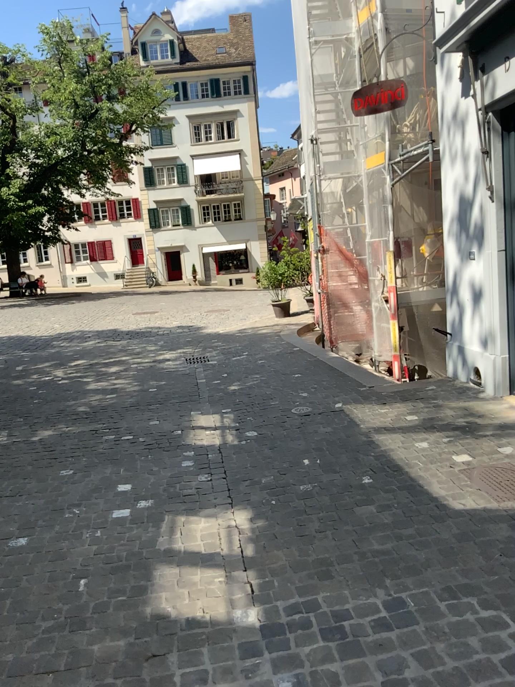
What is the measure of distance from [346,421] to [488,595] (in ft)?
8.36

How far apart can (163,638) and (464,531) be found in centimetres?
152

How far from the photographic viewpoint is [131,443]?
4.72m

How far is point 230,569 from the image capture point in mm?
2734

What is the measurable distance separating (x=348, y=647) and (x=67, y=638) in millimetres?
1115

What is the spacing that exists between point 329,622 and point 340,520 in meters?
0.87

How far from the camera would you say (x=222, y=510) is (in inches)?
133

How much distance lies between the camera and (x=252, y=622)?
232 centimetres

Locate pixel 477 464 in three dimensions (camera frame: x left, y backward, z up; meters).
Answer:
(-1.39, -3.63, -0.78)

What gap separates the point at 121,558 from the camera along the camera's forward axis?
9.52ft

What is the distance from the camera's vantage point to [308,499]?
3.41 m

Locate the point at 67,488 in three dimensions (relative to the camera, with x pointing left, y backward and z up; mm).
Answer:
(1289, -3855, -989)

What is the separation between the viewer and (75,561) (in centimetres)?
291

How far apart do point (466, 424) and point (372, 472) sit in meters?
1.17

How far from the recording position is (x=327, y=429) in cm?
465

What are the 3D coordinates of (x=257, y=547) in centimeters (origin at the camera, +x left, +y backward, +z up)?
(1, -291, -105)

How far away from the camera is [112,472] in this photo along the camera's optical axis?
13.4 ft
